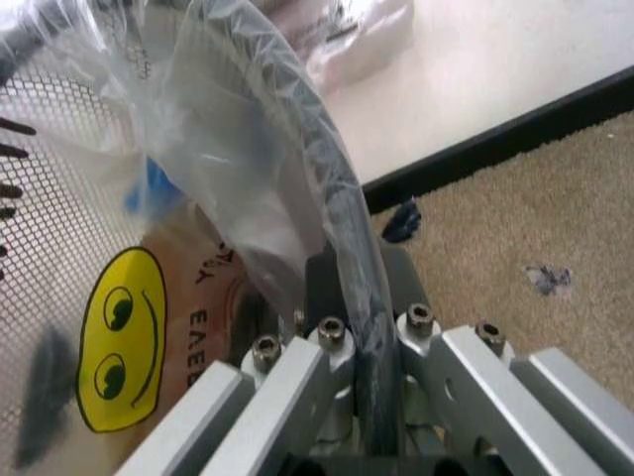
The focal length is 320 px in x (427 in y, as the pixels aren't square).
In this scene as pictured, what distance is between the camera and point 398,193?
1.606 ft

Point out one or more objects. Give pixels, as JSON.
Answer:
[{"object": "garbage bag", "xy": [120, 358]}]

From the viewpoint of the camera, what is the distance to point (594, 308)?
0.34 m

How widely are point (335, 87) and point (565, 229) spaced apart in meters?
0.30

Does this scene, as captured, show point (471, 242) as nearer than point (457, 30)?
No

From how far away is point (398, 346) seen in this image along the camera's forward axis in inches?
3.62

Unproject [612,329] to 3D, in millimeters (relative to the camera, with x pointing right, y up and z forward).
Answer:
(301, -69, 321)

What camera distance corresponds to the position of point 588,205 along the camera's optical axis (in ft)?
1.26

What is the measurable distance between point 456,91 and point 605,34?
16.4cm

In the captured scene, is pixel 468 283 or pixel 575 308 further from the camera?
pixel 468 283

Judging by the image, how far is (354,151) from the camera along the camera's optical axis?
1.479ft

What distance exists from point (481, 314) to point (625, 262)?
0.15 meters

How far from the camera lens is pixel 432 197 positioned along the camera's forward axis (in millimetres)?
483

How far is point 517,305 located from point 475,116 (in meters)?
0.19

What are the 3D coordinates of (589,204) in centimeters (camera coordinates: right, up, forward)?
(33.2, 3.1, 38.3)

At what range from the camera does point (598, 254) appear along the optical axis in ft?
1.17

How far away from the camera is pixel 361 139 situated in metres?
0.44

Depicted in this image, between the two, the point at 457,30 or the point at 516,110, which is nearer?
the point at 457,30
